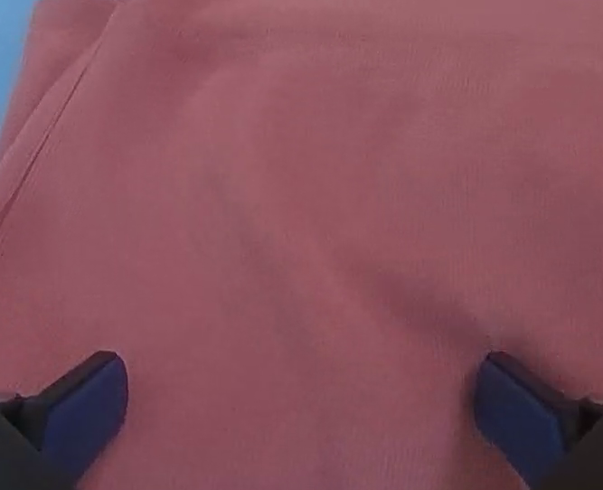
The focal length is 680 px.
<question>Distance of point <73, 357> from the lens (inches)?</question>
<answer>Somewhere near 6.5 inches.</answer>
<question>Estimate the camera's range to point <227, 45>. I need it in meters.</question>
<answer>It's roughly 0.230 meters from the lens.</answer>
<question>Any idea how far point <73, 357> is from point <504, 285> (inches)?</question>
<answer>Around 4.4 inches, point to point.</answer>
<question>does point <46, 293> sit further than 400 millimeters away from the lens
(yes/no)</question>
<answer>No</answer>
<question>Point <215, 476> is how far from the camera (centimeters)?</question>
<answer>That's 14.5 centimeters.</answer>
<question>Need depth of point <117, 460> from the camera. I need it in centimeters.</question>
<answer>14.9 centimeters.</answer>
